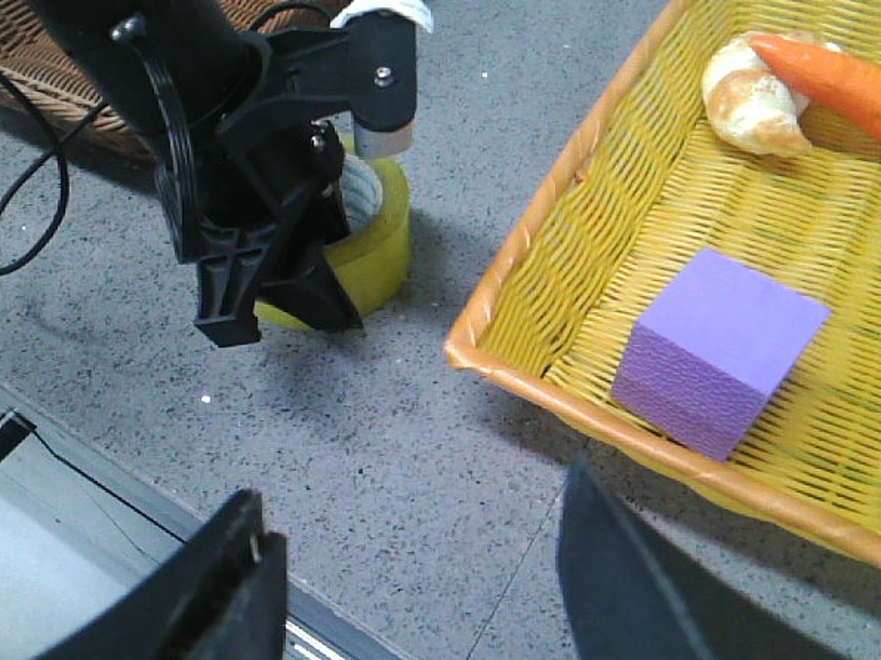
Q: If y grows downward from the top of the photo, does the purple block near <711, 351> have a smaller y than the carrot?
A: no
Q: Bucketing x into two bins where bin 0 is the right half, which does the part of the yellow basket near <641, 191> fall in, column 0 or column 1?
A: column 0
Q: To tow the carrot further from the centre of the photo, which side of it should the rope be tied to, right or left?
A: right
